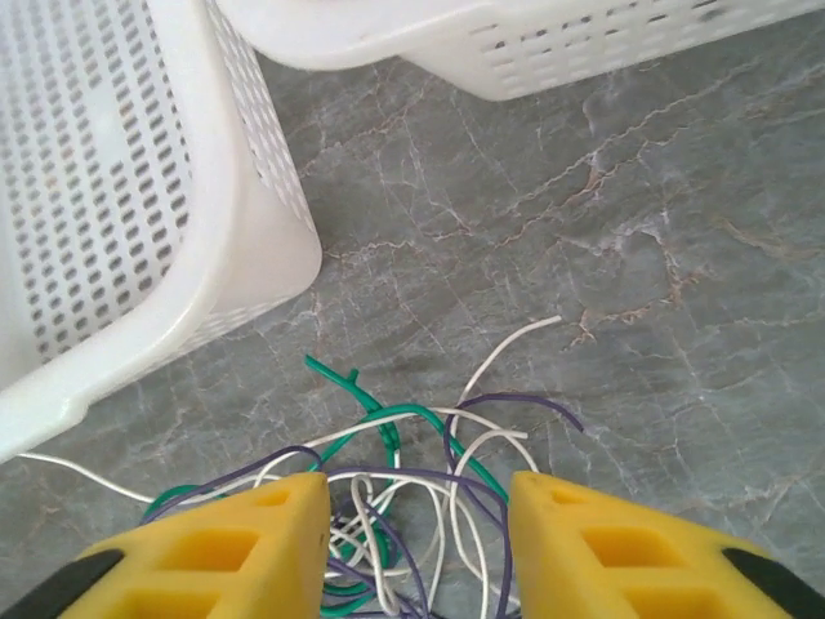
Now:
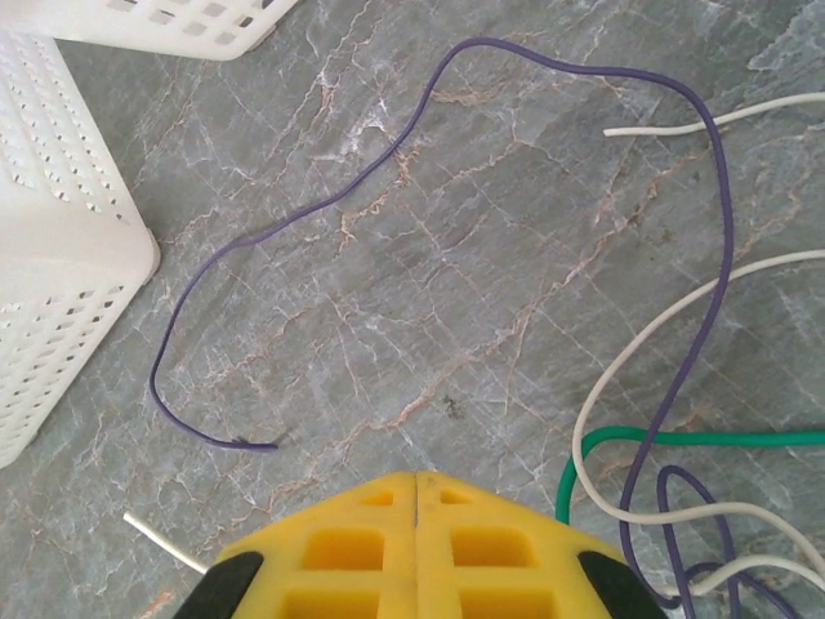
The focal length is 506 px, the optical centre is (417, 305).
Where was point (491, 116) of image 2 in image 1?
[797, 277]
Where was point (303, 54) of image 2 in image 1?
[574, 124]
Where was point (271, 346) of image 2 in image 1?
[452, 413]
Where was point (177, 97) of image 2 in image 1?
[384, 102]
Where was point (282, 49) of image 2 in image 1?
[547, 108]
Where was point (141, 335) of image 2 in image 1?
[265, 343]
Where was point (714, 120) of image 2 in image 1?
out of view
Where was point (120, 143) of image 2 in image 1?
[286, 122]
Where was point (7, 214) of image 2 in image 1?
[257, 224]
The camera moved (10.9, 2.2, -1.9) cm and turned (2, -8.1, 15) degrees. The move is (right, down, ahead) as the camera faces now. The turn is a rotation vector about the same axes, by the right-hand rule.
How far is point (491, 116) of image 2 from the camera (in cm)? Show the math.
Same point in image 1: (797, 277)
Lens distortion: small
With the camera's turn undone = (797, 277) rotated by (-2, 8.1, -15) degrees = (898, 173)
Disparity in x = 898 - 491 = 407 px
Pixels from centre = 898 - 417 = 481 px
Depth = (focal length · move right - pixels from centre · move ahead) / disparity = (506 · 10.9 - 481 · (-1.9)) / 407 = (5515.4 - (-913.9)) / 407 = 6429.3 / 407 = 15.8 cm
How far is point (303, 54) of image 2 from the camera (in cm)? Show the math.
Same point in image 1: (574, 124)
Lens distortion: small
With the camera's turn undone = (574, 124) rotated by (-2, 8.1, -15) degrees = (600, 90)
Disparity in x = 600 - 303 = 297 px
Pixels from centre = 600 - 417 = 183 px
Depth = (focal length · move right - pixels from centre · move ahead) / disparity = (506 · 10.9 - 183 · (-1.9)) / 297 = (5515.4 - (-347.7)) / 297 = 5863.1 / 297 = 19.7 cm
